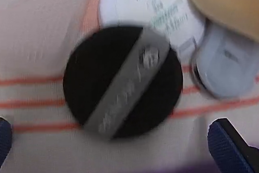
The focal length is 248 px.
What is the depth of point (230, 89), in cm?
12.1
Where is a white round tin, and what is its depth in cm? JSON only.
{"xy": [151, 1], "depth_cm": 12.1}
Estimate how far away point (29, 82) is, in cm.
12.1
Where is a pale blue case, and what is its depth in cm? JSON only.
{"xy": [229, 65], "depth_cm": 12.0}
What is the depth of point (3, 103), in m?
0.117
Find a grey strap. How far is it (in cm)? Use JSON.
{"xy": [122, 81], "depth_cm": 10.4}
